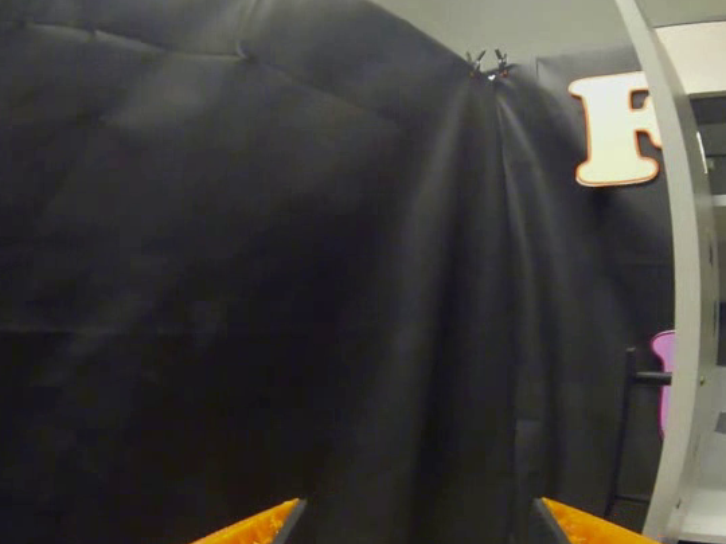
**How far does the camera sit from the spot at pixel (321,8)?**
644 mm

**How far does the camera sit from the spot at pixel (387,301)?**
646 mm

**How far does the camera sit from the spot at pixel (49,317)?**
355 mm

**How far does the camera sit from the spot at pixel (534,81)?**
916 mm

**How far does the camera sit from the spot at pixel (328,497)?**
507 mm

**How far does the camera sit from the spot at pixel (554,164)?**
848 mm

